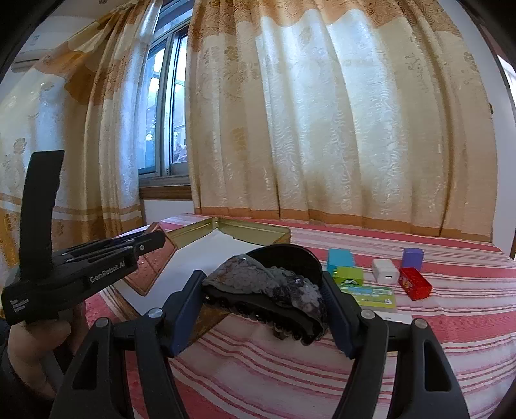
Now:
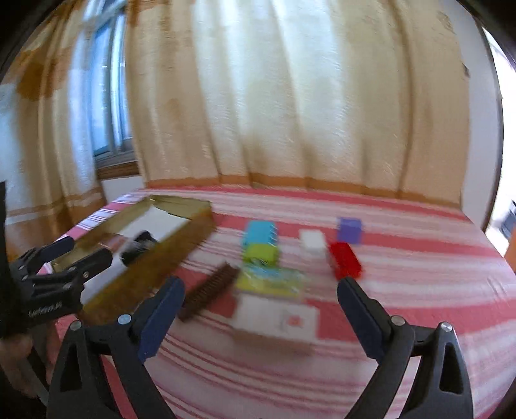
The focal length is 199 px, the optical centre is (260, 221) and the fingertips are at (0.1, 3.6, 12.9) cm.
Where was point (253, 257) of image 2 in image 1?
[345, 277]
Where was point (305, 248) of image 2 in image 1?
[379, 274]
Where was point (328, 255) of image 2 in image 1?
[400, 279]
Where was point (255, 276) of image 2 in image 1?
[352, 293]
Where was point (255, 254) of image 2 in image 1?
[345, 275]
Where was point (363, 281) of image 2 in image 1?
[431, 299]
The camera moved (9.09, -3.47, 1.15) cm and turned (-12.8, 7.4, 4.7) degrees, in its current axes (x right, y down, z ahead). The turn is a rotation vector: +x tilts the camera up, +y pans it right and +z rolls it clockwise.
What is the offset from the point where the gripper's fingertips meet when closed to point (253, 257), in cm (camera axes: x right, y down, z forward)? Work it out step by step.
In image 1: (345, 277)
Lens distortion: too large to triangulate
Depth by eye ≈ 24.6 cm
Right of the camera = (x − centre x) × depth ÷ focal length = (253 − 260) × 24.6 ÷ 199 = -0.9 cm
Down from the camera = (y − centre y) × depth ÷ focal length = (257 − 221) × 24.6 ÷ 199 = 4.5 cm
From the fingertips = (right, down, depth) − fingertips = (-0.9, 4.5, 24.6) − (0.1, 3.6, 12.9) = (-1.0, 0.9, 11.7) cm
Between the fingers? no
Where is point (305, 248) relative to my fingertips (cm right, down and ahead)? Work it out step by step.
In image 1: (379, 274)
Lens distortion: too large to triangulate
Depth by eye ≈ 27.6 cm
Right of the camera ≈ 6.4 cm
Down from the camera ≈ 3.9 cm
From the fingertips = (right, down, depth) − fingertips = (6.4, 3.9, 27.6) − (0.1, 3.6, 12.9) = (6.3, 0.3, 14.7) cm
Between the fingers? no
